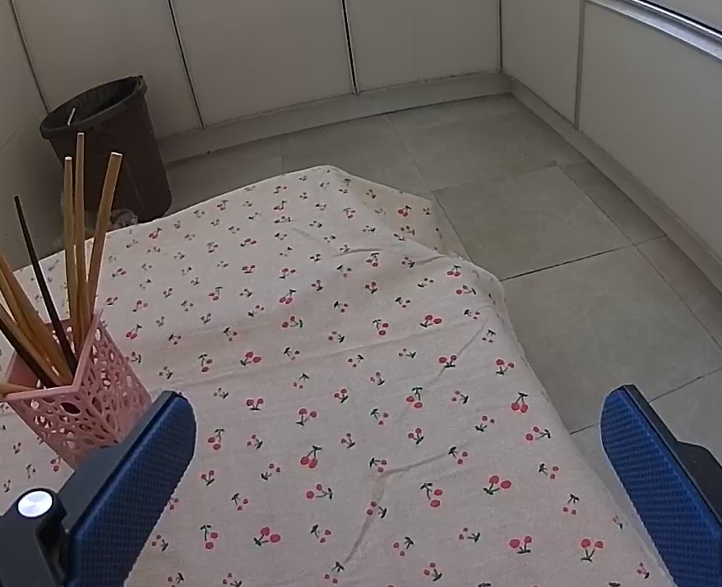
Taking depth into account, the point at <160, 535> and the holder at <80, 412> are 0.100m apart.
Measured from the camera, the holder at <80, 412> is 0.296m away.
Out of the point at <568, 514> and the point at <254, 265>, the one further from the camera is the point at <254, 265>.
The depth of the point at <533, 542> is 0.270m.
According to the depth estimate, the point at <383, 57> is 1.178m from the camera.
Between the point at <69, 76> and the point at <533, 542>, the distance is 1.320m.
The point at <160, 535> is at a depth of 0.305m.
